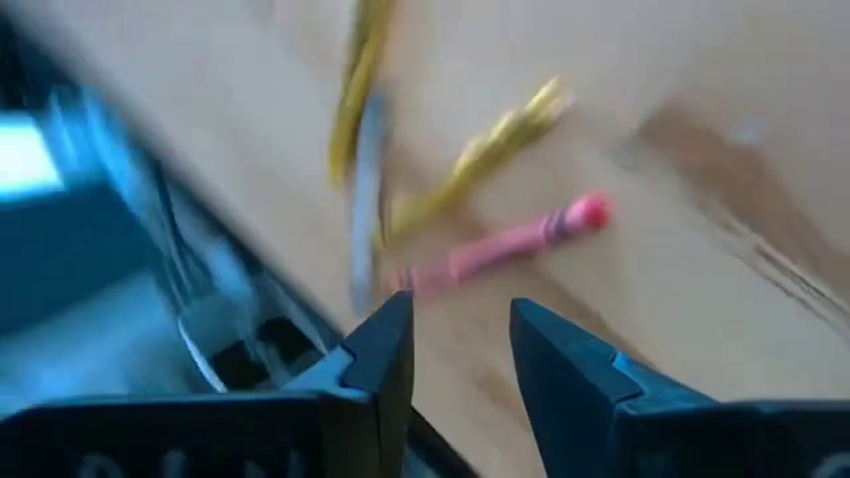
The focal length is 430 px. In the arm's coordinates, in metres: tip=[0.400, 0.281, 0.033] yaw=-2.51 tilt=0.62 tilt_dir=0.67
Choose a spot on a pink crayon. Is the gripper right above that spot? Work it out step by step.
Pink crayon: pixel (511, 239)
Going straight down, the gripper lands at: (529, 266)
Error right in the picture ≈ -0.007 m
Error up in the picture ≈ 0.008 m
Picture right, in the arm's axes = (cos(yaw), sin(yaw)) = (cos(-2.51), sin(-2.51)) = (-0.807, -0.590)
Picture up, in the arm's axes = (-sin(yaw), cos(yaw)) = (0.590, -0.807)
Move = error right × picture right + error up × picture up = -0.007 × (-0.807, -0.590) + 0.008 × (0.590, -0.807) = (0.010, -0.002) m
Target = tip + move = (0.400, 0.281) + (0.010, -0.002) = (0.410, 0.279) m
Length of the move = √(0.010² + (-0.002)²) = 0.010 m
Lined up (within 0.02 m)? 0.010 < 0.02, so yes
